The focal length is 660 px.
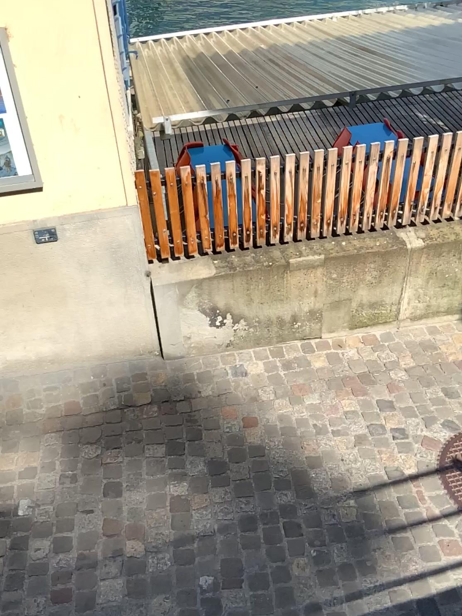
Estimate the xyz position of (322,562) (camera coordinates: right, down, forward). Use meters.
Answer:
(0.41, 1.15, 2.99)

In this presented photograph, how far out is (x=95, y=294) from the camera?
12.1 ft

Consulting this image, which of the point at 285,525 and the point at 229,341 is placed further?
the point at 229,341

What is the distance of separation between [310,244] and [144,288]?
0.98 metres

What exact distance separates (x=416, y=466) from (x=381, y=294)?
44.3 inches

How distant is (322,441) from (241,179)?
58.0 inches

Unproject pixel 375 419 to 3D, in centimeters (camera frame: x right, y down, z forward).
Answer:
(81, 63, 373)

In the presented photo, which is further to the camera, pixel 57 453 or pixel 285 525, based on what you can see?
pixel 57 453

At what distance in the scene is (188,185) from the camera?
3.45 meters

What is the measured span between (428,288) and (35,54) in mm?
2637

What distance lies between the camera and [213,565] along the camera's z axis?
2973mm

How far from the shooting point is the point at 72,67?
298cm

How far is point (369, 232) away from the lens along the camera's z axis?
12.8 ft

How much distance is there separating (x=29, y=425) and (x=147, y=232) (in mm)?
1252

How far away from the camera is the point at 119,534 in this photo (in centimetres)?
311

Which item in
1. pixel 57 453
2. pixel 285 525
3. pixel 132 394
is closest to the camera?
pixel 285 525

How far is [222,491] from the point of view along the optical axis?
331cm

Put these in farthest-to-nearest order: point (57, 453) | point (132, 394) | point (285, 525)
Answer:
1. point (132, 394)
2. point (57, 453)
3. point (285, 525)

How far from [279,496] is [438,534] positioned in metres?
0.76

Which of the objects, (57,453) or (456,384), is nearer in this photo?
(57,453)

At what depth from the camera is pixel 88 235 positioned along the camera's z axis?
3.47 m

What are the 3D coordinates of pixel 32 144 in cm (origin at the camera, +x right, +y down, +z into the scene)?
(-94, -77, 313)

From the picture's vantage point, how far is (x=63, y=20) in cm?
286
